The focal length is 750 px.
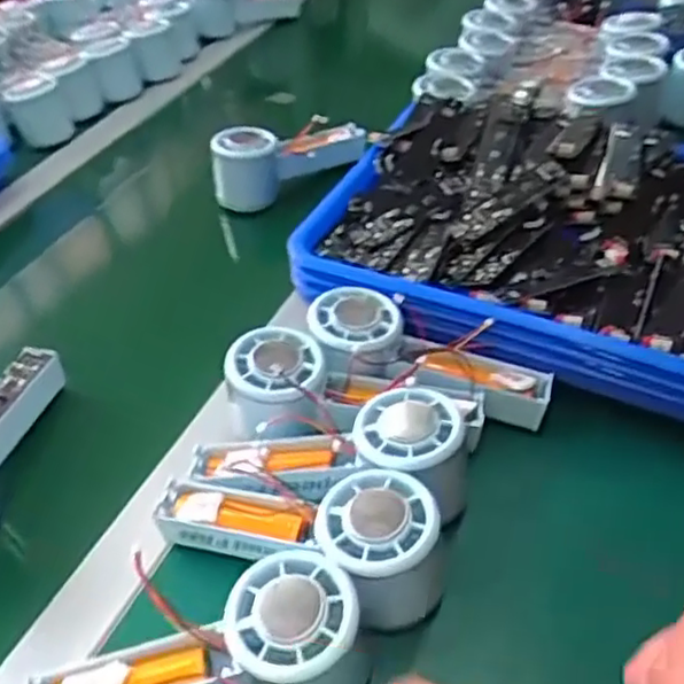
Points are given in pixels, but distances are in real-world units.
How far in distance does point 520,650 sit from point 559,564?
58mm

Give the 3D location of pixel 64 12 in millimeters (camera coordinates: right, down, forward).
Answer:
(-379, -451, 999)

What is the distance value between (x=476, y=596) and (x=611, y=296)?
0.210 metres

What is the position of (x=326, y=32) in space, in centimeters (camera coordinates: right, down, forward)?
(-2.4, -48.1, 115.4)

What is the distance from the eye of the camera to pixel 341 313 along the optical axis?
467 millimetres

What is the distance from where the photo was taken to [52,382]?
50.0 cm

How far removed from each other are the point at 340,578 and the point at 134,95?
717mm

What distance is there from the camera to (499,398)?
455 millimetres

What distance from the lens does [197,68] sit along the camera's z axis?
0.968 m

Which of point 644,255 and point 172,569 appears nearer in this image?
point 172,569

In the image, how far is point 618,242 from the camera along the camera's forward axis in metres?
0.520

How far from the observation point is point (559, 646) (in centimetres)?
39.8

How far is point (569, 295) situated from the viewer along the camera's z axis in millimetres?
491

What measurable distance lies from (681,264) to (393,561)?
0.986ft

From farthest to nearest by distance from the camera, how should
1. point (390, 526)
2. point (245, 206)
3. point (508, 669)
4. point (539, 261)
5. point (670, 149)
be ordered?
point (245, 206)
point (670, 149)
point (539, 261)
point (508, 669)
point (390, 526)

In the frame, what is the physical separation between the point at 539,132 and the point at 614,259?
0.447 ft

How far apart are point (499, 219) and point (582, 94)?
247 millimetres

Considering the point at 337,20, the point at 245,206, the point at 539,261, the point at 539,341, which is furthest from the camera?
the point at 337,20

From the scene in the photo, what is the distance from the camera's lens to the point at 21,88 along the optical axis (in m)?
0.759

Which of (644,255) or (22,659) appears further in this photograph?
(644,255)

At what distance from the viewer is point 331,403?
44.6cm

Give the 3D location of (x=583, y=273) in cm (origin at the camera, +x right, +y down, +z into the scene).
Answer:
(16.0, -4.5, 50.3)

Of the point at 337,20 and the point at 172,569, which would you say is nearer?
the point at 172,569
